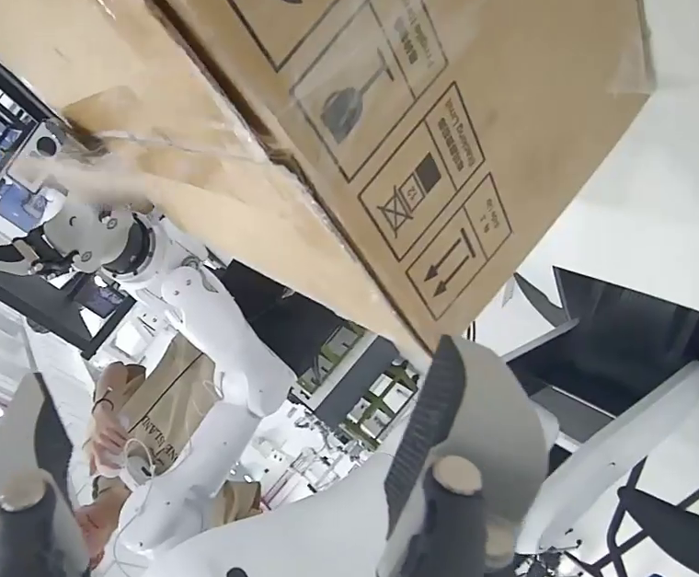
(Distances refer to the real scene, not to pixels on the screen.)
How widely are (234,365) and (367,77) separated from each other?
540 mm

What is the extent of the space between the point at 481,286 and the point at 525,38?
0.09 m

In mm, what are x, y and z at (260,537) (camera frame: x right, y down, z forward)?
(-99, 290, 480)

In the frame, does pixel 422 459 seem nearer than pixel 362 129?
Yes

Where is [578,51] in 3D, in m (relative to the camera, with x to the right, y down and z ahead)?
(0.085, -0.088, 0.188)

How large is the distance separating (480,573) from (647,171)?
0.27m

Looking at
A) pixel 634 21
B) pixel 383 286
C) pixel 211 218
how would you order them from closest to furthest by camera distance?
pixel 383 286, pixel 634 21, pixel 211 218

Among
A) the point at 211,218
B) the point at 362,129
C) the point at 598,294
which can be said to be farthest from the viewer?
the point at 598,294

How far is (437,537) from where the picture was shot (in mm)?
69

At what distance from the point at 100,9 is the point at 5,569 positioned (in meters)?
0.13

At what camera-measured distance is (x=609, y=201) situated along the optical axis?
1.021ft

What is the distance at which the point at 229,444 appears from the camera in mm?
632

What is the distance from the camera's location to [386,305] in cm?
17.6

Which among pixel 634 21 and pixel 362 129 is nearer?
pixel 362 129

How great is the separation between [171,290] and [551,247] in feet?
1.25

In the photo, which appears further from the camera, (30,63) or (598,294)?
(598,294)

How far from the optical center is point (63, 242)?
0.35m

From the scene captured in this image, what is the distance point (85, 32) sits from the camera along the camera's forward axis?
0.432ft

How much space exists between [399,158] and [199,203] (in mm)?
146

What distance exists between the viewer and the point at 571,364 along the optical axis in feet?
2.68

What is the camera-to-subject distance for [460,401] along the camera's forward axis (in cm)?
9.0

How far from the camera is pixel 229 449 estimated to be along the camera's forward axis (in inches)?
24.85

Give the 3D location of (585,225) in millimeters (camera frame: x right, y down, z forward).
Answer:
(161, -42, 344)
